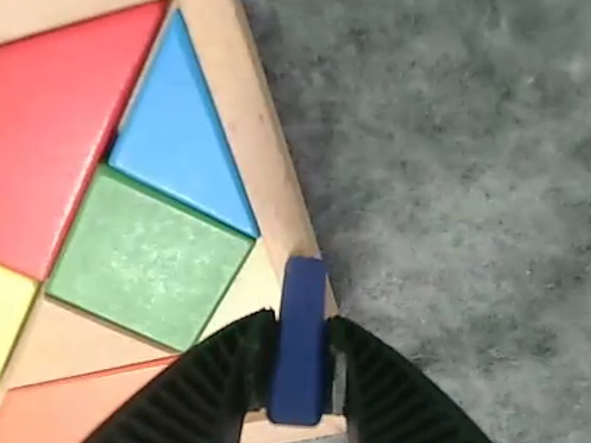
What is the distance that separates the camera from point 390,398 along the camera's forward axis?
0.336ft

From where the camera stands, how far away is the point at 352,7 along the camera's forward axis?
4.85 inches

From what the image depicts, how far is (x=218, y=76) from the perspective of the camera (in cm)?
12.3

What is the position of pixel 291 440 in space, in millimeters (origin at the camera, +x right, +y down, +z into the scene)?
(-1, 59, 172)

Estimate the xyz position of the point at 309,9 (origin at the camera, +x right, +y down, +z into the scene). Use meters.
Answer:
(0.003, -0.041, 0.124)

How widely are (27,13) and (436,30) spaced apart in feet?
0.251

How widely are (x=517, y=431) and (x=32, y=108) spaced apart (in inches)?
5.82

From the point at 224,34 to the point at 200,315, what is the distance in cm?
7.0

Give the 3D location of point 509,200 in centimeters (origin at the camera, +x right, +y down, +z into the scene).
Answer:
(4.8, -0.5, 14.1)

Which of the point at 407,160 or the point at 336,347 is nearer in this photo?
the point at 336,347

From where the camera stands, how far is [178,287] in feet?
0.502

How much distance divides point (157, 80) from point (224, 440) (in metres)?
0.071

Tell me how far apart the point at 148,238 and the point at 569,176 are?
0.311ft

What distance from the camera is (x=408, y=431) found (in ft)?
0.311

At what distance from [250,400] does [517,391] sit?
0.091 m

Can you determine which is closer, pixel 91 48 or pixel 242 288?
pixel 91 48

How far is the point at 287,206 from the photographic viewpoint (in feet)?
0.447

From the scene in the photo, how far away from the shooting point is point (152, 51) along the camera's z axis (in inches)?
4.88

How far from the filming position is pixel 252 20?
0.126 meters

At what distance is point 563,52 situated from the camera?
0.124m

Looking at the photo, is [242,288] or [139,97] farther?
[242,288]
